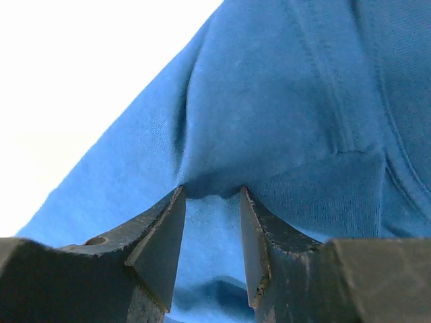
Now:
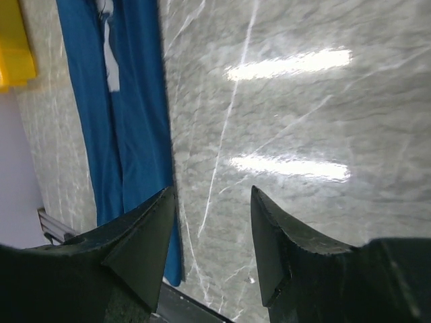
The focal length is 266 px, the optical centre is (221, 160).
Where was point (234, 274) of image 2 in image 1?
out of view
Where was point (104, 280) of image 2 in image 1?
on the gripper
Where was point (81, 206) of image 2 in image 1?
out of view
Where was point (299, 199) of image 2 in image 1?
out of view
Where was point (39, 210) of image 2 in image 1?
out of view
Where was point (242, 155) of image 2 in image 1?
out of view
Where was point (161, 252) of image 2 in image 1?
on the gripper
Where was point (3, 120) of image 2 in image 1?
out of view
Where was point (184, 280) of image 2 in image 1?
out of view
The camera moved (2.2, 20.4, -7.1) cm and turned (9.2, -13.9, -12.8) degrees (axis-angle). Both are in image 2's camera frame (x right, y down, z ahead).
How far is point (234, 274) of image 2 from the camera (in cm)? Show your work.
In image 1: out of view, so can't triangulate
Estimated depth ≈ 30.4 cm
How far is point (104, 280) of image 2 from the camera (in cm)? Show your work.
In image 1: it moves with the camera, so can't triangulate
Estimated depth ≈ 6.2 cm
